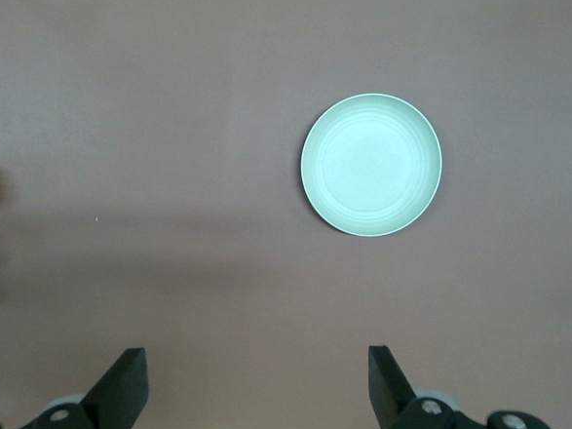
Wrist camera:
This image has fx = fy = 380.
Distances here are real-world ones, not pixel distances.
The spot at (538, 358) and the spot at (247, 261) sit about 54 centimetres from each other.
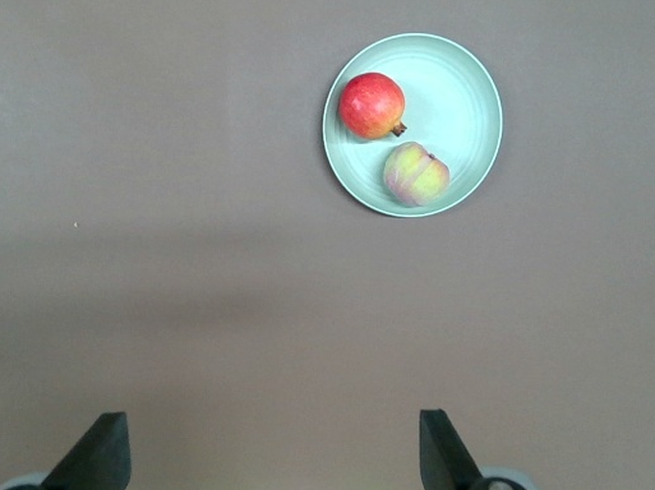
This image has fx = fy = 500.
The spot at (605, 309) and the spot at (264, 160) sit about 50 centimetres from each other.
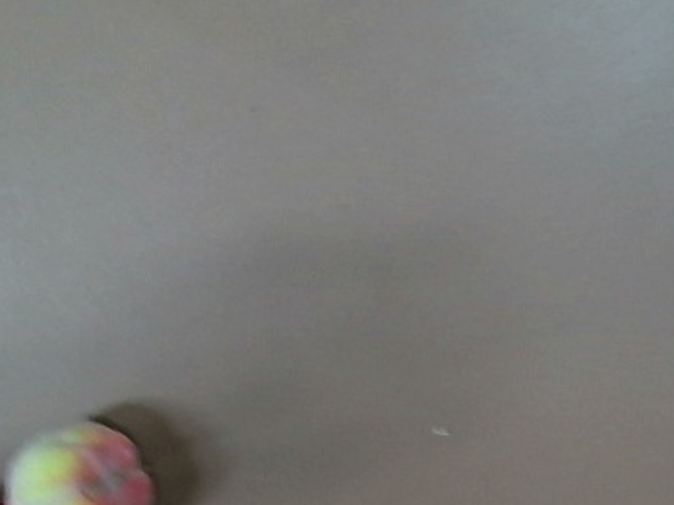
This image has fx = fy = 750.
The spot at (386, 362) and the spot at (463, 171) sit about 12 centimetres from each other.
